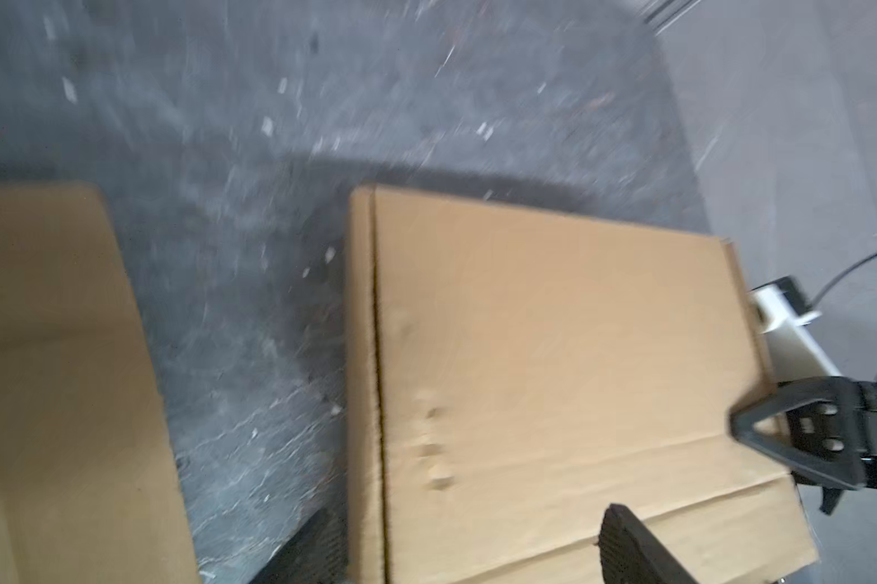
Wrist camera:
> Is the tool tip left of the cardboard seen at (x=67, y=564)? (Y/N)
N
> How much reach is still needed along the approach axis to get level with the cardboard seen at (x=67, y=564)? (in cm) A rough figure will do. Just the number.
2
